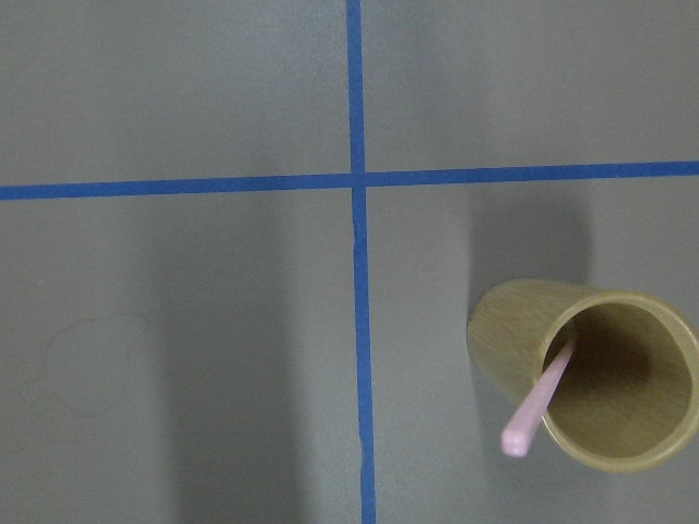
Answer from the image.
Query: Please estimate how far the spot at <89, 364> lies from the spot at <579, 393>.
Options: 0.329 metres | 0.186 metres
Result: 0.329 metres
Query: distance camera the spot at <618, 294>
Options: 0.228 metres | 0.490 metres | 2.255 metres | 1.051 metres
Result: 0.228 metres
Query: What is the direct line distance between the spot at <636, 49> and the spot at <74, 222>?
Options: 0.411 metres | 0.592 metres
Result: 0.411 metres
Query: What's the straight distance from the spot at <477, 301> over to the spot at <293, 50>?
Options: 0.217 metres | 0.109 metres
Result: 0.217 metres
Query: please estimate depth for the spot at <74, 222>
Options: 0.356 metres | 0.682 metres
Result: 0.356 metres
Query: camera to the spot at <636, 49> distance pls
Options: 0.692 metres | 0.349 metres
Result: 0.349 metres
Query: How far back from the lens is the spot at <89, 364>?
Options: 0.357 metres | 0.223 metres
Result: 0.357 metres
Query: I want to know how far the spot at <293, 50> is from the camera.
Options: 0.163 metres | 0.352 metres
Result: 0.352 metres
